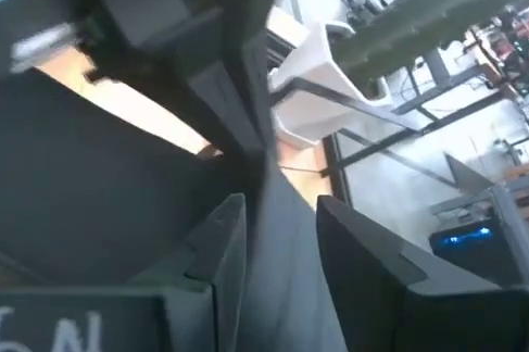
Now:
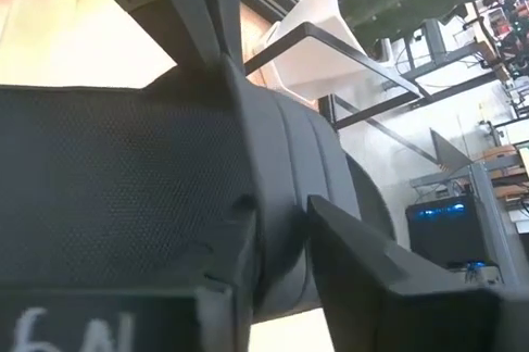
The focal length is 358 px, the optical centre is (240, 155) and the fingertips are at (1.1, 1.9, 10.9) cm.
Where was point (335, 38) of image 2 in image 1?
[326, 89]
